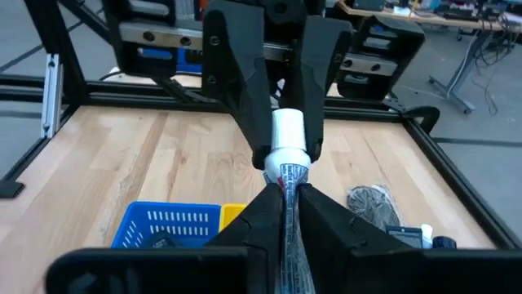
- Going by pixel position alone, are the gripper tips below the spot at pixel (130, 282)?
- No.
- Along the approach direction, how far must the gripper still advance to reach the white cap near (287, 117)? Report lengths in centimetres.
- Around 1.5 cm forward.
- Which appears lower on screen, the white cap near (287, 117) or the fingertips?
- In the photo, the fingertips appear lower than the white cap near (287, 117).
